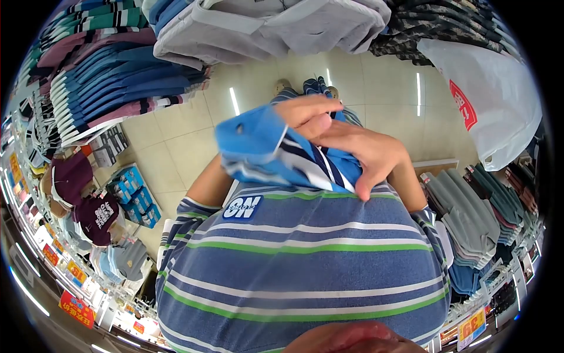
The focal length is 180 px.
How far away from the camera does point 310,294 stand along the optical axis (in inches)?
5.48

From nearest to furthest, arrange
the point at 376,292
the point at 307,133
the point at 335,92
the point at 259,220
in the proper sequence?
the point at 376,292
the point at 259,220
the point at 307,133
the point at 335,92

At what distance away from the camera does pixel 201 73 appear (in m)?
0.79

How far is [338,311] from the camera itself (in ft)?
0.41

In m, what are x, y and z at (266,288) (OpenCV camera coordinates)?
(-0.008, 0.101, 0.147)

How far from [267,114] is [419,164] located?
1.68 m

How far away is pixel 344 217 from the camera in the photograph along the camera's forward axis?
0.18 metres

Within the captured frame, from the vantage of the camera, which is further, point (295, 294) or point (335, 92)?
point (335, 92)

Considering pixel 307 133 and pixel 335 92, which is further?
pixel 335 92

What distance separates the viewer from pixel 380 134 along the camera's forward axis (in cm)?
23.7

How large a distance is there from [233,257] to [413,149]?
1.66 m

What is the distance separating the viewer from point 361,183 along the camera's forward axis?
0.20 m

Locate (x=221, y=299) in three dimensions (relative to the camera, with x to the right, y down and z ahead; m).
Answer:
(-0.054, 0.119, 0.146)

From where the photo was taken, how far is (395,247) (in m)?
0.15

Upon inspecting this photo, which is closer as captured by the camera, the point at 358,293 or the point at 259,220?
the point at 358,293

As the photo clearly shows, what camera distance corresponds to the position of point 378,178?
0.21m

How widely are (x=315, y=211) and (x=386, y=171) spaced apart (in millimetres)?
117

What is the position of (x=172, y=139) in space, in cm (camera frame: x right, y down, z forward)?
(-98.9, -39.6, 150.9)

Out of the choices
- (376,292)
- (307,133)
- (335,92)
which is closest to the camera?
(376,292)

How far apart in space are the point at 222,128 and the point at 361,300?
24.6 cm

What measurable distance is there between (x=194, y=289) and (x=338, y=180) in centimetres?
20.9

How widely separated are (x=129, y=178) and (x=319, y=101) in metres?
2.35

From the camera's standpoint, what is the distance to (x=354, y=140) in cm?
23.2
